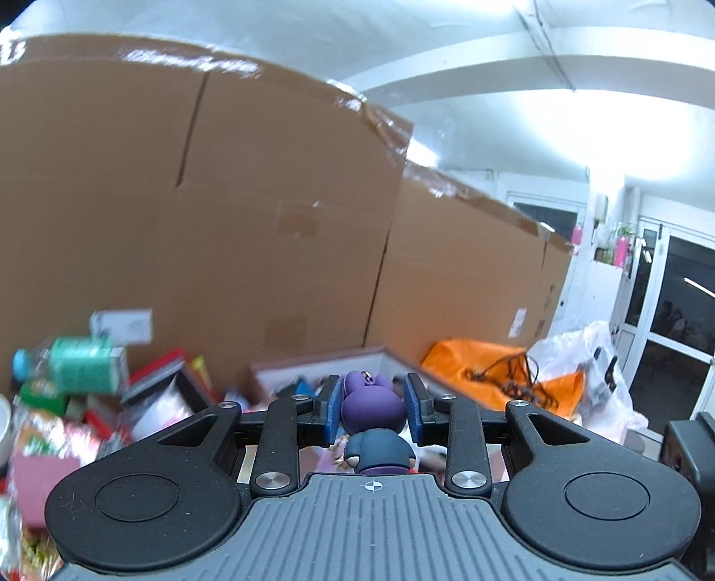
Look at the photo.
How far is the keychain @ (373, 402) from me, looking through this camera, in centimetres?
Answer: I'd say 12.9 centimetres.
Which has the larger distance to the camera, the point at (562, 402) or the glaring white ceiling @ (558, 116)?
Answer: The glaring white ceiling @ (558, 116).
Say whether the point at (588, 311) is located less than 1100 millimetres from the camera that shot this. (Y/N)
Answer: N.
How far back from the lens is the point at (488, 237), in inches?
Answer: Estimated at 29.2 inches.
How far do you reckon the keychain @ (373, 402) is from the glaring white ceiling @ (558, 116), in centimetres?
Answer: Straight line: 220.6 centimetres.
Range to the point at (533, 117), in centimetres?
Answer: About 172.8 centimetres from the camera.
